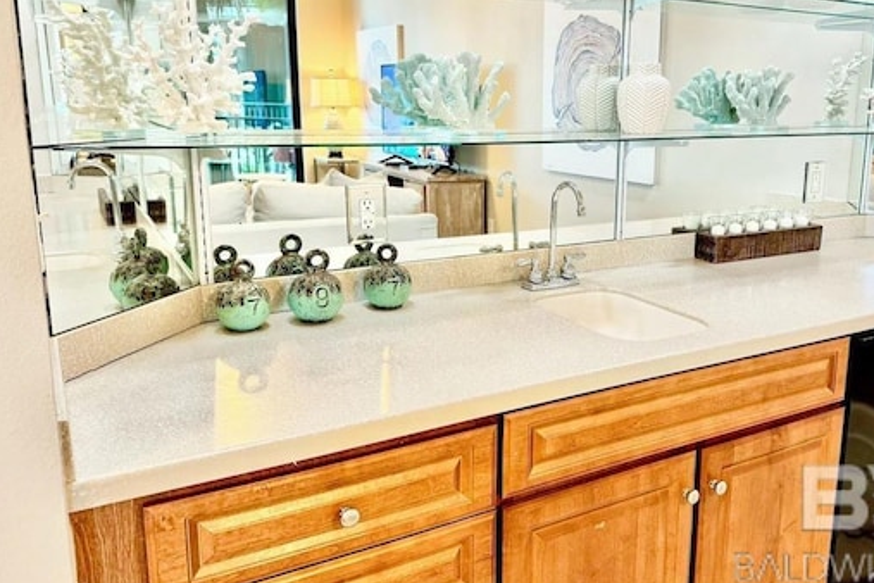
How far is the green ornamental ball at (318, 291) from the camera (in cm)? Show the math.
Edges: (314, 249), (314, 324)
Actual size ≈ 16.4 cm
Size in pixels = 324 - 249 = 75 px
Focal length ≈ 750 px
Depth = focal length × actual size / size in pixels = 750 × 16.4 / 75 = 164.0 cm
